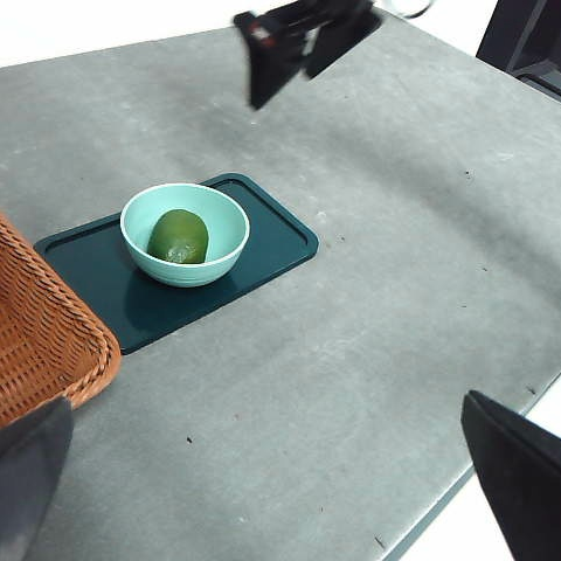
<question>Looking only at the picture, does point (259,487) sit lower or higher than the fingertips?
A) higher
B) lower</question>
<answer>B</answer>
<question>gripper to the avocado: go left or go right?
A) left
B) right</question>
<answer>A</answer>
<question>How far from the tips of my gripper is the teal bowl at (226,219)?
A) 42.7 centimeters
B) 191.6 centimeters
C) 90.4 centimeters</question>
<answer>A</answer>
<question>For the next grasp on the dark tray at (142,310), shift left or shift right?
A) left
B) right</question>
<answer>A</answer>
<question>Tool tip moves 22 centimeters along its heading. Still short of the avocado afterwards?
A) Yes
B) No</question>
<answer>A</answer>
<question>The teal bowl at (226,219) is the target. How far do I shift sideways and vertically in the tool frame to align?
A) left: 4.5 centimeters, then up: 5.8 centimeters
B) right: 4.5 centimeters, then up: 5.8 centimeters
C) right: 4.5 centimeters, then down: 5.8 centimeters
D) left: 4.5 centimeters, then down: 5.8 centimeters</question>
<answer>D</answer>
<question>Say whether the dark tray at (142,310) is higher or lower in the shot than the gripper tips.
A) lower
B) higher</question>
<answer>B</answer>
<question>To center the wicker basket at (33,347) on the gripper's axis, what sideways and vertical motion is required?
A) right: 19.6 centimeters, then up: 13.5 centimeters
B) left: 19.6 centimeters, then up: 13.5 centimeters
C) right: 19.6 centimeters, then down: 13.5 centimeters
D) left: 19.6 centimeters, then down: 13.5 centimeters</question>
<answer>D</answer>
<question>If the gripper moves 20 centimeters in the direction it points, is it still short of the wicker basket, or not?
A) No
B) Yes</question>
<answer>B</answer>
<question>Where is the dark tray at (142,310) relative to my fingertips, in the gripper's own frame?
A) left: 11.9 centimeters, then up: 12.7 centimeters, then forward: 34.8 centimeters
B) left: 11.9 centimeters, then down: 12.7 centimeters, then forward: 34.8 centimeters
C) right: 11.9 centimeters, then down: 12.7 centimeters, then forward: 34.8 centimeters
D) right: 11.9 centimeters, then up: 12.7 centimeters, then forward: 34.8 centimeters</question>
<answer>B</answer>
